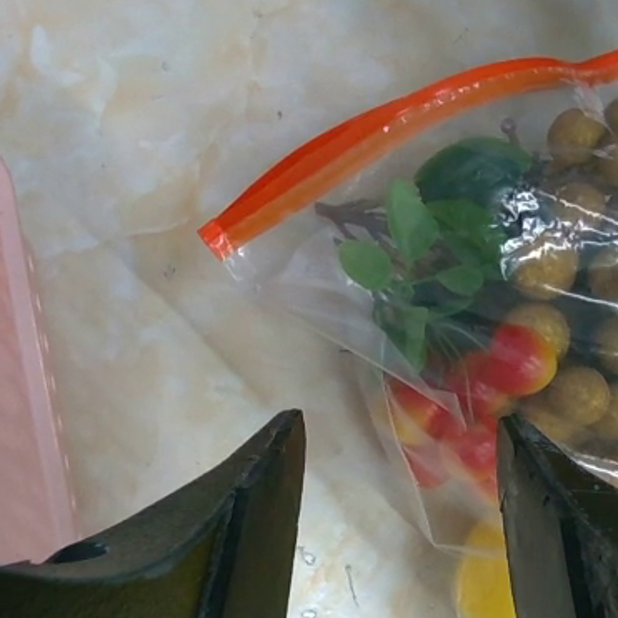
(1) Which side edge of the image, right or left, would the bag near (573, 348) reach if pushed sideways along the longest route out?
Solution: Left
(2) Because of the zipper near (407, 122), which side of the frame is the risky lane, left or right?
Solution: Right
